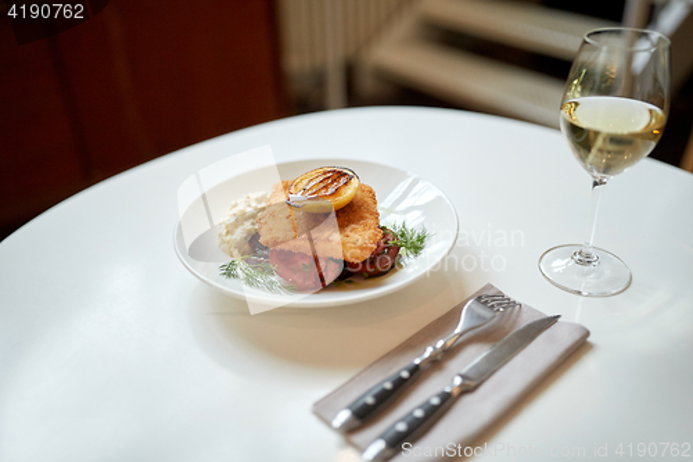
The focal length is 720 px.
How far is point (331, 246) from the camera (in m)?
0.616
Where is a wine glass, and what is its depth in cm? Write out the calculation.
Pixel: (609, 139)
Opposite edges: (581, 294), (628, 28)
Apparent size = sqrt((628 - 581)^2 + (294 - 28)^2) = 270 px
Actual size ≈ 22.8 cm
Distance from the camera = focal length * actual size / apparent size = 720 * 22.8 / 270 = 60.8 cm
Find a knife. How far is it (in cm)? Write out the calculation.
Pixel: (455, 390)
Opposite edges: (365, 459), (559, 317)
Apparent size = sqrt((559 - 365)^2 + (459 - 317)^2) = 240 px
Actual size ≈ 17.6 cm
Distance from the camera = focal length * actual size / apparent size = 720 * 17.6 / 240 = 52.8 cm
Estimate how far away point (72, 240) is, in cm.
73.7
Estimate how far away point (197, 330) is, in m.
0.611
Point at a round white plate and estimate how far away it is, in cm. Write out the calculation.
Pixel: (391, 206)
Opposite edges: (175, 242), (455, 222)
Apparent size = sqrt((455 - 175)^2 + (242 - 222)^2) = 281 px
Actual size ≈ 27.3 cm
Distance from the camera = focal length * actual size / apparent size = 720 * 27.3 / 281 = 70.0 cm
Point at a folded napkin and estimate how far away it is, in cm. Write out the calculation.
Pixel: (446, 368)
Opposite edges: (327, 423), (585, 329)
Apparent size = sqrt((585 - 327)^2 + (423 - 329)^2) = 275 px
Actual size ≈ 20.9 cm
Distance from the camera = focal length * actual size / apparent size = 720 * 20.9 / 275 = 54.7 cm
